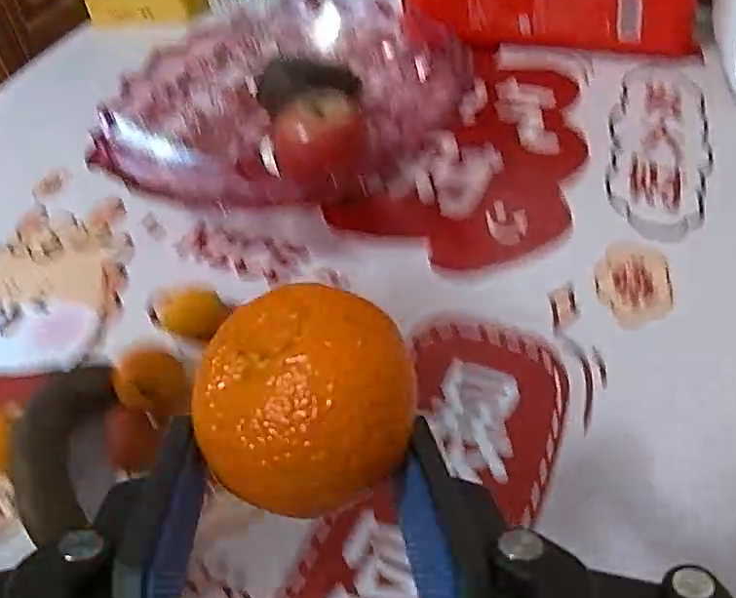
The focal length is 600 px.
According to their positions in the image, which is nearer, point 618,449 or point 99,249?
point 618,449

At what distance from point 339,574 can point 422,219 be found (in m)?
0.23

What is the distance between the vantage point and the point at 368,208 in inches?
15.66

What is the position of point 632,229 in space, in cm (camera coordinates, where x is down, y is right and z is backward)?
(-4.3, 17.4, -36.2)

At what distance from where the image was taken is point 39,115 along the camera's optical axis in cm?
55.5

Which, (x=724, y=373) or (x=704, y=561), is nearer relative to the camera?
(x=704, y=561)

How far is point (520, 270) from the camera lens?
351 mm

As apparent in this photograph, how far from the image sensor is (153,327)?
0.35 m

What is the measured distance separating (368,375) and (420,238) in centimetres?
28.4

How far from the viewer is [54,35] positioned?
4.438 ft

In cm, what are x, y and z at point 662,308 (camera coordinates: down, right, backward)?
(0.7, 17.4, -32.1)

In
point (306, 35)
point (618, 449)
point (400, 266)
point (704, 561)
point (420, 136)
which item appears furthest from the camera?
point (306, 35)

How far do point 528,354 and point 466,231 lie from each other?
0.320ft

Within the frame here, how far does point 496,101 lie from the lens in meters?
0.46

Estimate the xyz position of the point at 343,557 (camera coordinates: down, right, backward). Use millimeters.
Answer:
(118, -9, -255)

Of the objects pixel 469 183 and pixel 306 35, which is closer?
pixel 469 183

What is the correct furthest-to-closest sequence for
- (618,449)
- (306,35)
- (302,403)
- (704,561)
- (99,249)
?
(306,35) → (99,249) → (618,449) → (704,561) → (302,403)

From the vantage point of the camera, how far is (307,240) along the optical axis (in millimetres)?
384

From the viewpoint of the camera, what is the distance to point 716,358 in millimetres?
296

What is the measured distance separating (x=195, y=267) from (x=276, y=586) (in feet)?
0.71

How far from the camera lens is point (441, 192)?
15.76 inches

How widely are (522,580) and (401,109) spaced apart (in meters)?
0.40

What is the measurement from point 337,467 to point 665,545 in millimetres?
223
